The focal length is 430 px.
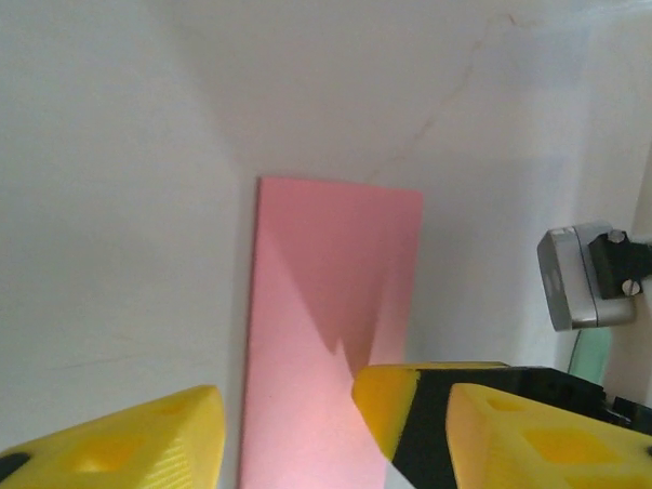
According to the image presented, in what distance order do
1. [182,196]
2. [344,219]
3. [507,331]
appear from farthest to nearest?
1. [507,331]
2. [344,219]
3. [182,196]

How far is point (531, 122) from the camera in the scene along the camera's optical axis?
281 millimetres

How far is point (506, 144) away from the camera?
0.858ft

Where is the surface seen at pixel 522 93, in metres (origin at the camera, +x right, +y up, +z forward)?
(0.123, 0.094, 0.264)

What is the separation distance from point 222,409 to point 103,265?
5.1 cm

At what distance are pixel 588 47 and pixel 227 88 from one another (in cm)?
32.8

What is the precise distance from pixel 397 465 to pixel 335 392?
0.150ft

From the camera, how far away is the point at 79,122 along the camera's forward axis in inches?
4.04

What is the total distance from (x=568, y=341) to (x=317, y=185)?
40.1 centimetres

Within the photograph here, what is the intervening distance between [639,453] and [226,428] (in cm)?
12.6

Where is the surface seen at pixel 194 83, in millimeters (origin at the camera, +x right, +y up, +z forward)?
(-37, 45, 120)

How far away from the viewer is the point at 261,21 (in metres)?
0.131

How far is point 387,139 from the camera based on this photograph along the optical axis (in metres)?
0.182

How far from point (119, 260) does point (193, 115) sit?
45mm

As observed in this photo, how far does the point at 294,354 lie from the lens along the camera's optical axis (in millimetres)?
167

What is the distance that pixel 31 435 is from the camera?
10.7cm

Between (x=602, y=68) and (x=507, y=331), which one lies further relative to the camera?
(x=602, y=68)

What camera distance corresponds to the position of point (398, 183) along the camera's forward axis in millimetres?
193

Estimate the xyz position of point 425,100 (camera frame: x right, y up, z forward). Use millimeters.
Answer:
(46, 67, 197)

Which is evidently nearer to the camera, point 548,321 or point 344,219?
point 344,219

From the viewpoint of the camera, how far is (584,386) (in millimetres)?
142

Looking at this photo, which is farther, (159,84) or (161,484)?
(159,84)

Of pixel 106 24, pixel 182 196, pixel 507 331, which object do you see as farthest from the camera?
pixel 507 331
